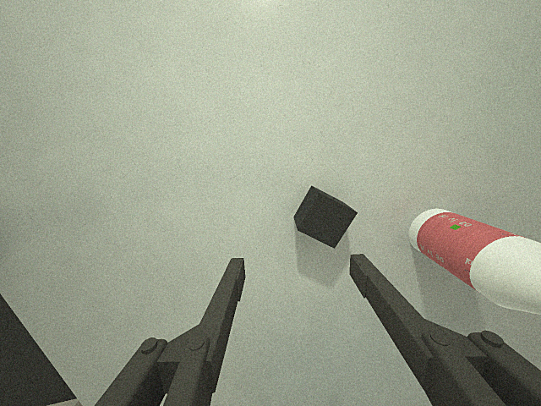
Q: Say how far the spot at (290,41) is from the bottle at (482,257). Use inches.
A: 10.1
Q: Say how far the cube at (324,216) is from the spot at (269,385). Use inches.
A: 11.5
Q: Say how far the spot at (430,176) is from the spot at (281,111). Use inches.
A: 7.2
